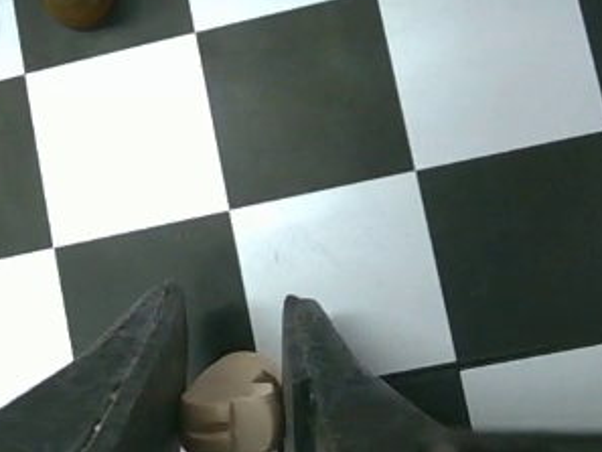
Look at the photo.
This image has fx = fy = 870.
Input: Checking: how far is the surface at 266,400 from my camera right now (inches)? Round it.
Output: 5 in.
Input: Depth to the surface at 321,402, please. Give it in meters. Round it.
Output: 0.09 m.
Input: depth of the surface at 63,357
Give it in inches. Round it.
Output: 7 in.
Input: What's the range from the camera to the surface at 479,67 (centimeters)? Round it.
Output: 16 cm.
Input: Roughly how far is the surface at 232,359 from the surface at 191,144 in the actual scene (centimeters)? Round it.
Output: 4 cm.
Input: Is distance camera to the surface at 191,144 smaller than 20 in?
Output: Yep.
